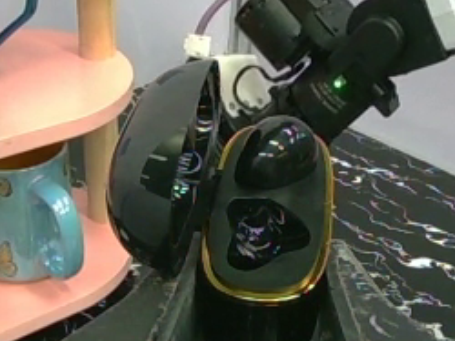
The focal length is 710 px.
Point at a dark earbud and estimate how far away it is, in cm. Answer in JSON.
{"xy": [279, 155], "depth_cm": 13.6}
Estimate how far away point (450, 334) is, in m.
0.63
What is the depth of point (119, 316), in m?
0.10
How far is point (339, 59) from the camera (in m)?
0.50
